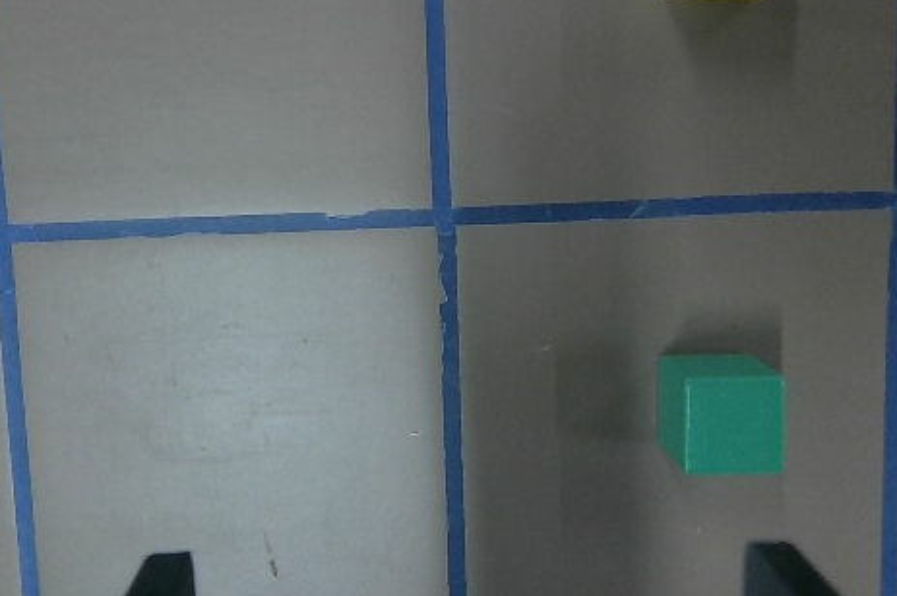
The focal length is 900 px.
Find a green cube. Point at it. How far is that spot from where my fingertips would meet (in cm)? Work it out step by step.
Where the fingertips would meet: at (462, 566), depth ≈ 16.0 cm
Green cube: at (721, 401), depth ≈ 44.3 cm
Ahead = object depth - fingertip depth = 44.3 - 16.0 = 28.3 cm
Right of the fingertips ≈ 14.9 cm
Down from the fingertips ≈ 2.1 cm
Total distance = √(ahead² + right² + down²) = √(28.3² + 14.9² + 2.1²) = 32.1 cm
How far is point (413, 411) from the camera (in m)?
0.494
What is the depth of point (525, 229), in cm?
48.1
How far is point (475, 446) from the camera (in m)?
0.495
